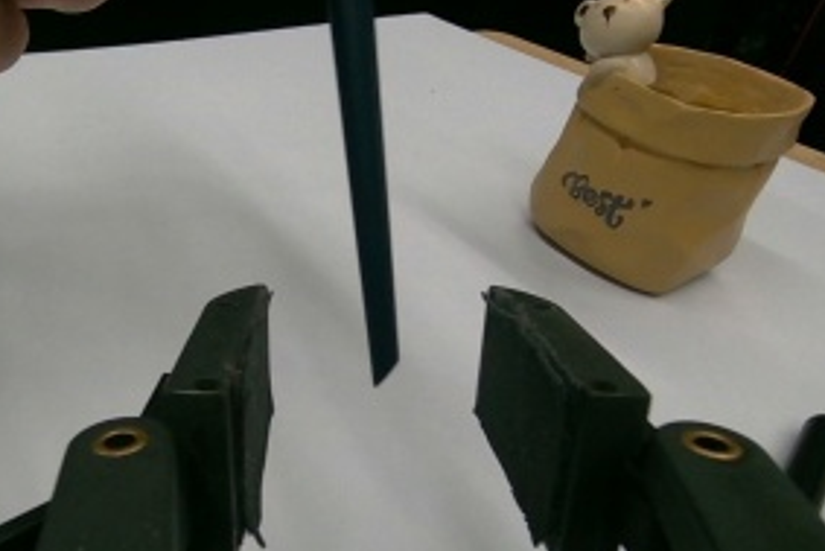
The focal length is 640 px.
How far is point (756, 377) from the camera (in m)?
0.223
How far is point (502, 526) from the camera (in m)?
0.169
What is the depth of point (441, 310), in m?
0.240
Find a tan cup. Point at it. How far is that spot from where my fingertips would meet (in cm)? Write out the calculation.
Where the fingertips would meet: pixel (372, 351), depth ≈ 11.2 cm
Tan cup: pixel (651, 176), depth ≈ 23.2 cm
Forward = object depth − fingertip depth = 23.2 − 11.2 = 12.0 cm
Right of the fingertips ≈ 11.2 cm
Down from the fingertips ≈ -5.7 cm
Distance = √(forward² + right² + down²) = √(12.0² + 11.2² + (-5.7)²) = 17.4 cm
